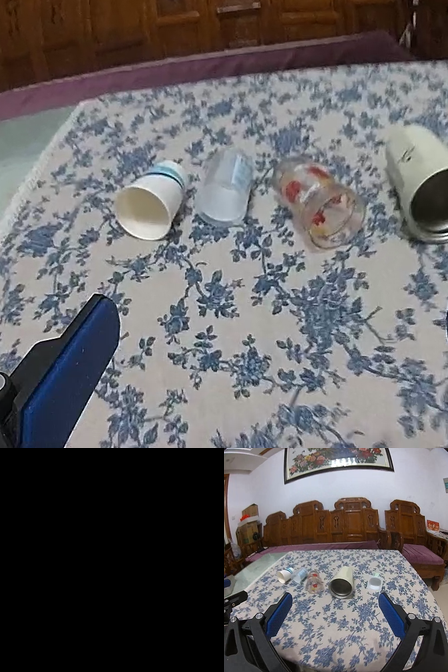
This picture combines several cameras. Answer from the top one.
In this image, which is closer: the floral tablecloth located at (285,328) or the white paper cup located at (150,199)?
The floral tablecloth.
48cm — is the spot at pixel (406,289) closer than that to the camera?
Yes.
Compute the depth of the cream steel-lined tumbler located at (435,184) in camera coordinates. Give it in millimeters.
372mm.
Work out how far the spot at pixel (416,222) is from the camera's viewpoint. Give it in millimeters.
377mm.
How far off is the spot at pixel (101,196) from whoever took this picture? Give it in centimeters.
55.1cm.
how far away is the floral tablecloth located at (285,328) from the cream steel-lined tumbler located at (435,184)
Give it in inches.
8.1in.
